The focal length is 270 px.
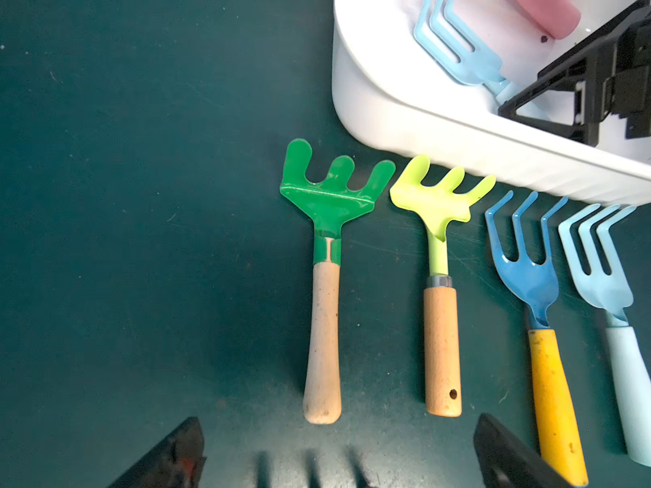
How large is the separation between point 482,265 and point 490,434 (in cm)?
16.3

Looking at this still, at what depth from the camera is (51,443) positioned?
0.143 metres

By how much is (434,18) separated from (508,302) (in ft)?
0.828

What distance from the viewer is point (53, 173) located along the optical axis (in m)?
0.173

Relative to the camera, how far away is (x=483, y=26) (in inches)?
10.77

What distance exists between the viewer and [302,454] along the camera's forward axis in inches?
6.35

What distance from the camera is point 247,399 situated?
0.163 m

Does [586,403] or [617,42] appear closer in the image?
[617,42]

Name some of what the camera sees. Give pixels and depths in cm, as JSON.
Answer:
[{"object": "green rake", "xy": [324, 212], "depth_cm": 19.4}]

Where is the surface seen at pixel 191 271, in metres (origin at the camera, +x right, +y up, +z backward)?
(-0.082, -0.017, -0.174)

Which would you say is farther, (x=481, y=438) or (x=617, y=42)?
(x=617, y=42)

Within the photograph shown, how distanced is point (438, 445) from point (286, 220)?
0.177m

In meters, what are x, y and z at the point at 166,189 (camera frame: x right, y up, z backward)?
(-0.102, 0.032, -0.183)

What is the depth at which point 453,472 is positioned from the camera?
0.174 metres

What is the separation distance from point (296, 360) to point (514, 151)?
19.4cm

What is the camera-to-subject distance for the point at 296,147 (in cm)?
16.6

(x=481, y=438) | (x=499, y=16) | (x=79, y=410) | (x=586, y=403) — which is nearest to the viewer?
(x=481, y=438)

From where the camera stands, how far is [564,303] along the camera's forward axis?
0.735ft
